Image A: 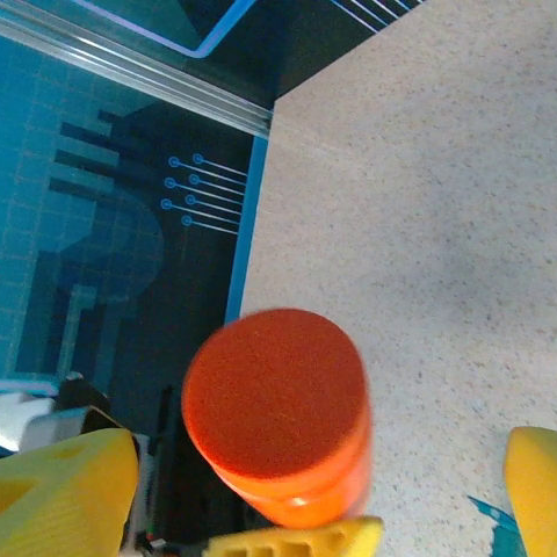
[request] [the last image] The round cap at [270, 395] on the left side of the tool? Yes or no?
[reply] yes
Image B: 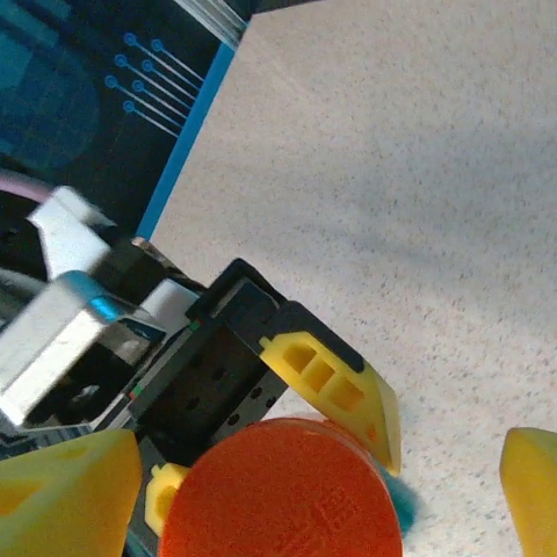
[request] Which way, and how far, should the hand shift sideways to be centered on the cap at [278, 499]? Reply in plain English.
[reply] Centering the tool tip on the cap at [278, 499] calls for a sideways translation of 0.8 centimetres left.
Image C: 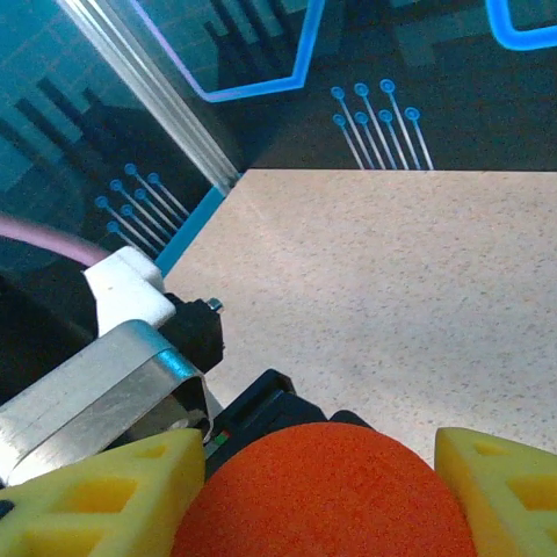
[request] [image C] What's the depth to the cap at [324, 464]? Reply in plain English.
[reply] The cap at [324, 464] appears at a camera distance of 7.7 centimetres.
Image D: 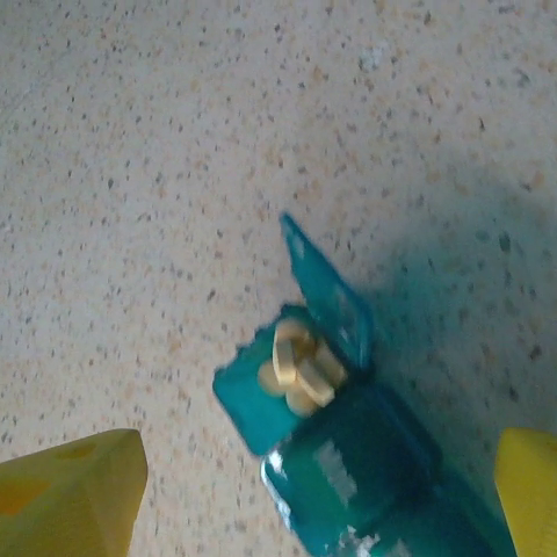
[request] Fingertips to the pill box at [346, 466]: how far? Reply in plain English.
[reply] Right now, the pill box at [346, 466] is 2.1 centimetres from the gripper tips.
